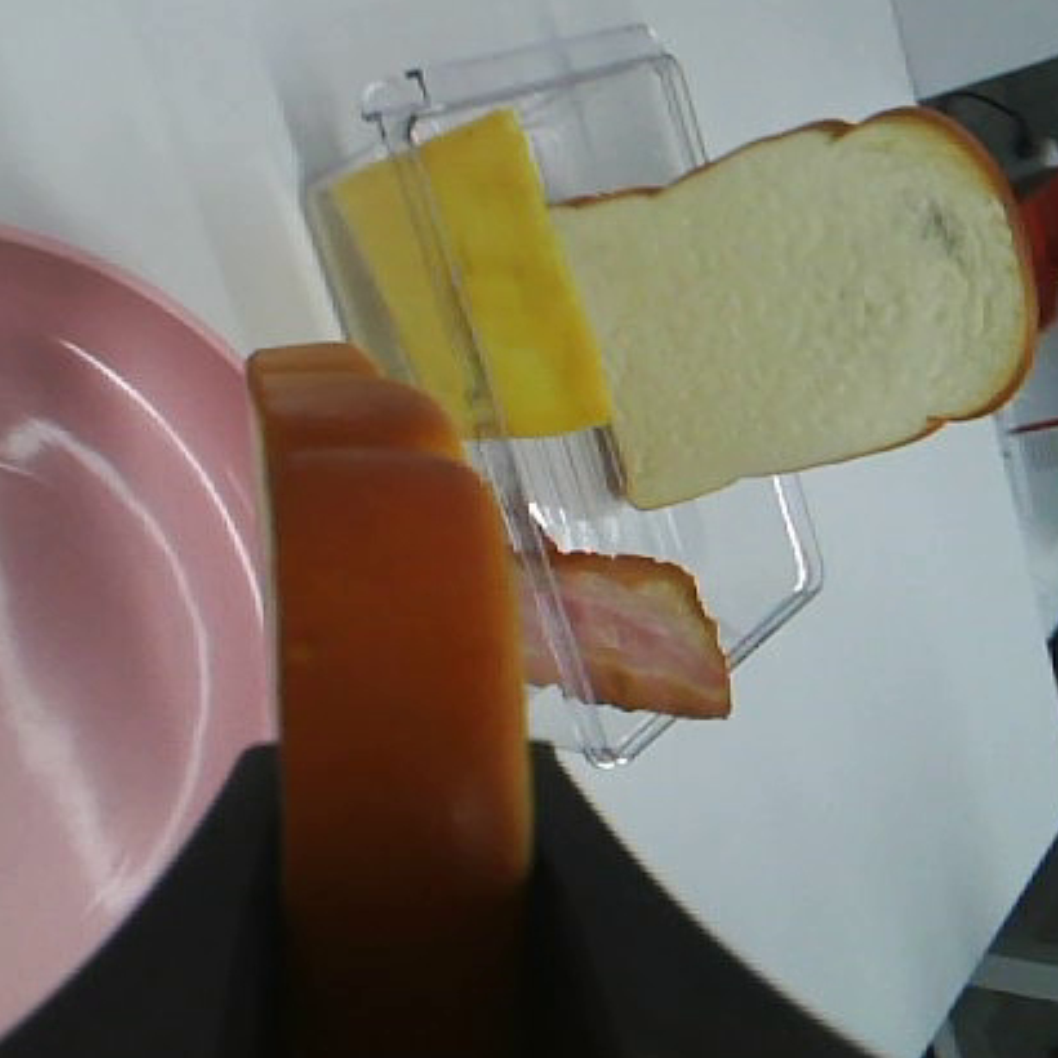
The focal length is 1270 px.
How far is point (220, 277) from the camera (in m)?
0.343
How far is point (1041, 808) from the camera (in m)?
0.665
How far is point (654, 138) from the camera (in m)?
0.420
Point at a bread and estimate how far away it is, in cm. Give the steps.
Position in the image: (811, 303)
Edges: (764, 140), (849, 454)
Span in pixels = √((849 − 764)² + (454 − 140)²) = 325 px
Real span ≈ 9.9 cm
Distance = focal length × real span ÷ span in pixels = 1270 × 9.9 ÷ 325 = 38.7 cm
